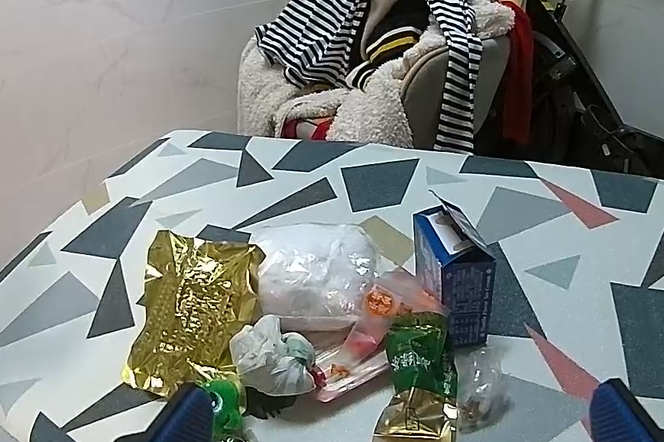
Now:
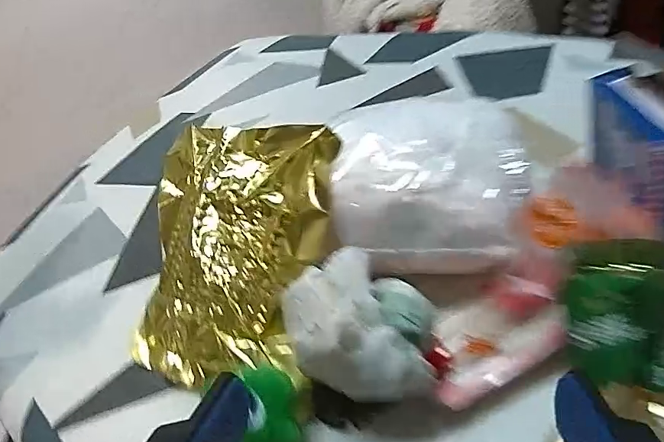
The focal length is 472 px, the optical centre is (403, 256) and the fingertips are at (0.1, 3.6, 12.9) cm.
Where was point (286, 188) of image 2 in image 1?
[233, 280]
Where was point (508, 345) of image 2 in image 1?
[355, 369]
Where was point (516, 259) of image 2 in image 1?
[360, 323]
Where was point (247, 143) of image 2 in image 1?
[210, 251]
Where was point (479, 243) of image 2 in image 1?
[341, 314]
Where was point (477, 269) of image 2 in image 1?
[340, 328]
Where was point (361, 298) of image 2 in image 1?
[276, 342]
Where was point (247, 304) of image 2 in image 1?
[208, 345]
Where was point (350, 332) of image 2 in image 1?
[272, 358]
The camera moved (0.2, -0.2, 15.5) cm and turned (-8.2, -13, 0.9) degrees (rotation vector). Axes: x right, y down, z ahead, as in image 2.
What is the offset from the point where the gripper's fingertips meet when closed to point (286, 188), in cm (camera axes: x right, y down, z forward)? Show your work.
Same point in image 1: (233, 280)
Lens distortion: too large to triangulate
Depth by eye ~ 18.9 cm
Right of the camera = (x - centre x) * depth / focal length = (286 - 403) * 18.9 / 472 = -4.7 cm
Down from the camera = (y - centre y) * depth / focal length = (188 - 256) * 18.9 / 472 = -2.7 cm
From the fingertips = (right, down, depth) - fingertips = (-4.7, -2.7, 18.9) - (0.1, 3.6, 12.9) = (-4.8, -6.3, 6.0) cm
Between the fingers? no
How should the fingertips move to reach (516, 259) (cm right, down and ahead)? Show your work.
Same point in image 1: (360, 323)
Lens distortion: small
With the camera's turn undone = (360, 323) rotated by (8.2, 13, -0.9) degrees = (468, 255)
Parallax in x = 468 - 516 = -48 px
Pixels from centre = 468 - 403 = 65 px
Depth = (focal length * move right - pixels from centre * move ahead) / parallax = (472 * 0.2 - 65 * 15.5) / (-48) = (94.4 - 1007.5) / (-48) = -913.1 / (-48) = 19.0 cm
Right of the camera = (x - centre x) * depth / focal length = (516 - 403) * 19.0 / 472 = 4.5 cm
Down from the camera = (y - centre y) * depth / focal length = (259 - 256) * 19.0 / 472 = 0.1 cm
From the fingertips = (right, down, depth) - fingertips = (4.5, 0.1, 19.0) - (0.1, 3.6, 12.9) = (4.4, -3.5, 6.1) cm
Between the fingers? no
